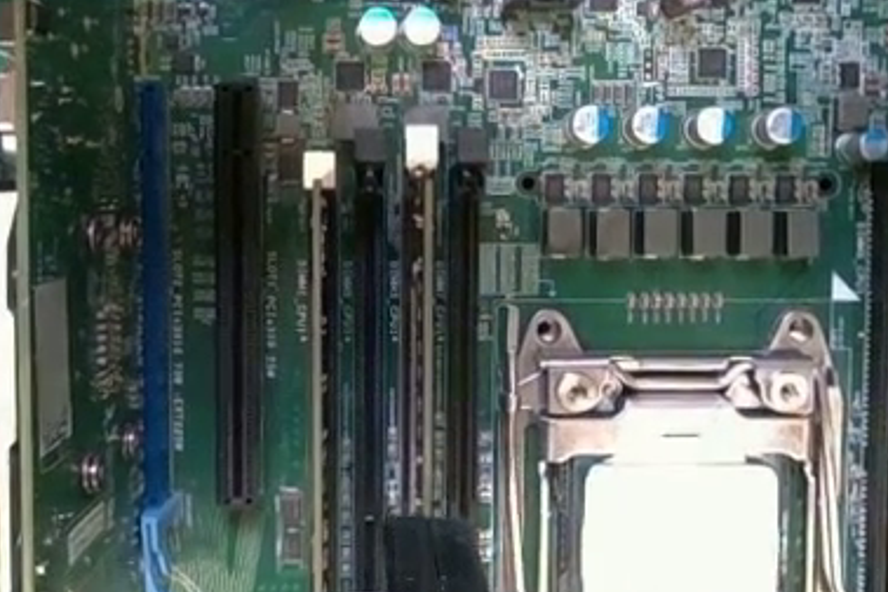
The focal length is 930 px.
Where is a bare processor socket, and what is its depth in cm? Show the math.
Position in the image: (680, 496)
Edge pixels: (506, 488), (837, 491)
Apparent size = sqrt((837 - 506)**2 + (491 - 488)**2) = 331 px
Physical size ~ 7.3 cm
Distance = focal length * physical size / apparent size = 930 * 7.3 / 331 = 20.5 cm
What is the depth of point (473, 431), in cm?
20.2
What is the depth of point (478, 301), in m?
0.203
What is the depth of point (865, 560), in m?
0.205
